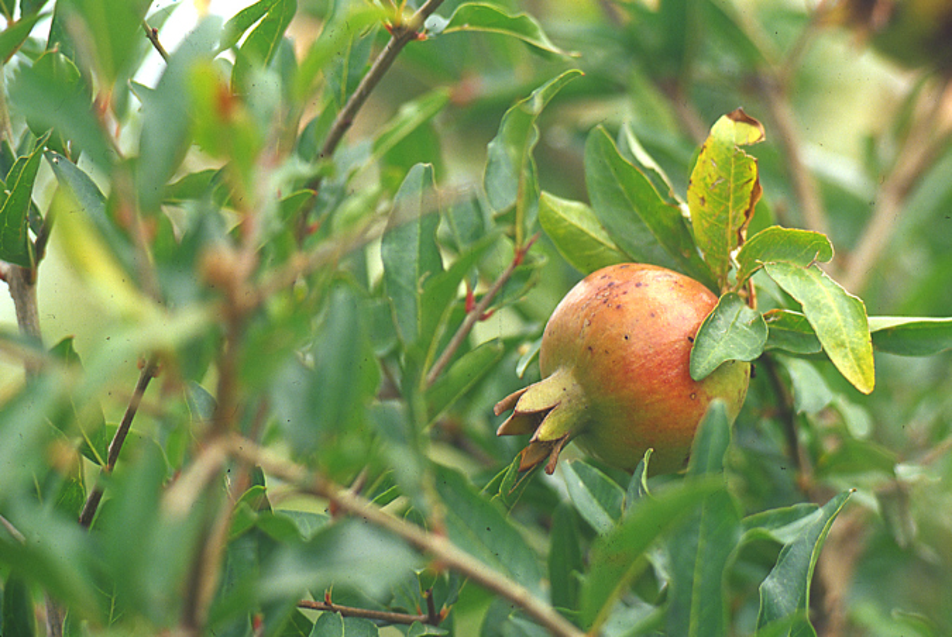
The ripening pomegranate fruit is at a depth of 38.2cm.
Side to side, the width of the narrow lance-shaped leaf @ column 411, row 248 is about 2.0cm.
Side to side, the width of the ripening pomegranate fruit is about 6.4cm.
Taking its longest dimension, the glossy green leaf @ column 169, row 117 measures about 4.8cm.
The real width of the thin twig @ column 119, row 440 is roughly 0.4cm.
